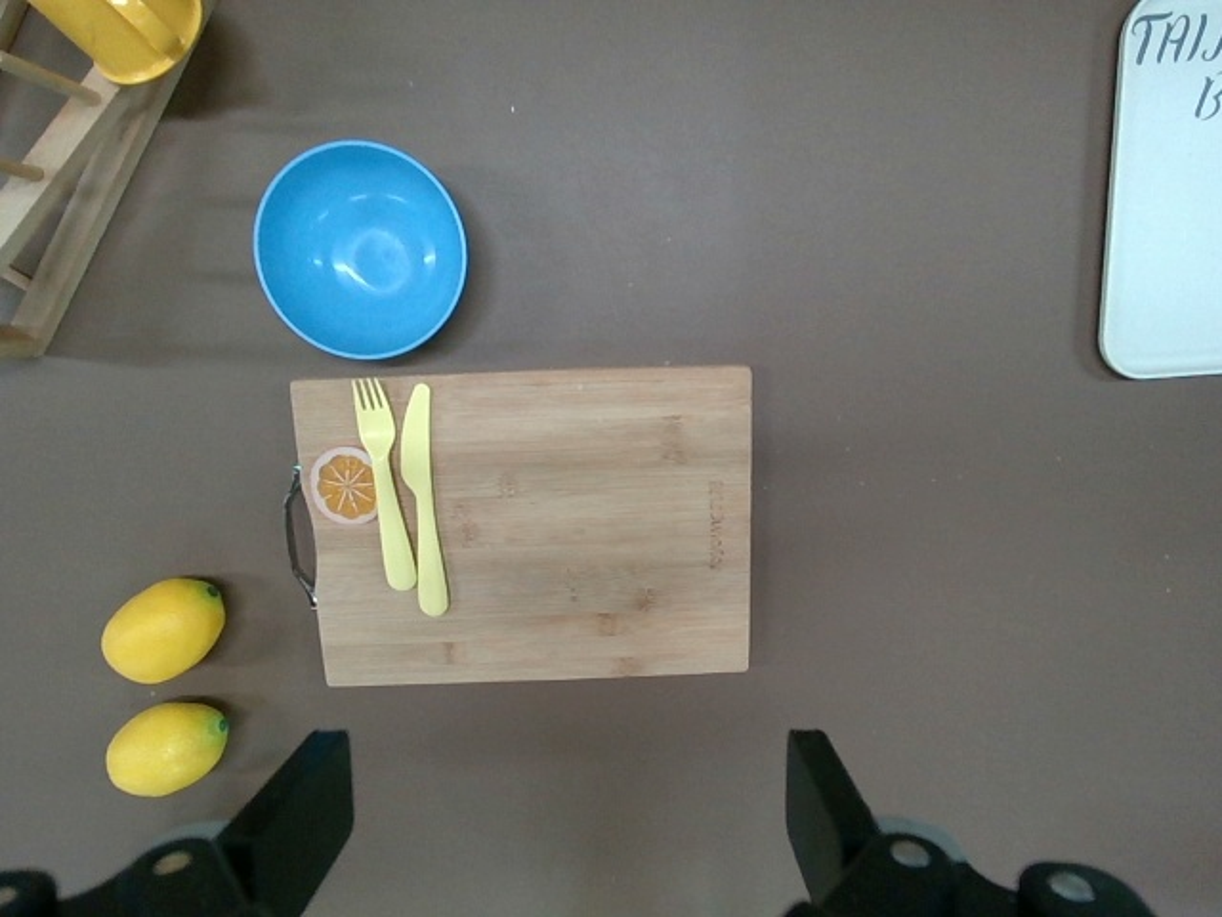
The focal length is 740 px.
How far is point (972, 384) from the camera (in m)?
0.56
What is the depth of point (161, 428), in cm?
54.1
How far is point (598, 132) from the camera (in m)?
0.51
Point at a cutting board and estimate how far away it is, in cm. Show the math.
Location: (592, 488)
Edges: (313, 533), (750, 518)
Span in the image = √((750 - 313)² + (533 - 518)²) = 437 px
Real span ≈ 32.6 cm
Depth = focal length × real span / span in the image = 740 × 32.6 / 437 = 55.2 cm
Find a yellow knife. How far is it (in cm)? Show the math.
Location: (413, 444)
Edges: (412, 391), (432, 615)
Span in the image = √((432 - 412)² + (615 - 391)²) = 225 px
Real span ≈ 16.9 cm
Depth = focal length × real span / span in the image = 740 × 16.9 / 225 = 55.6 cm
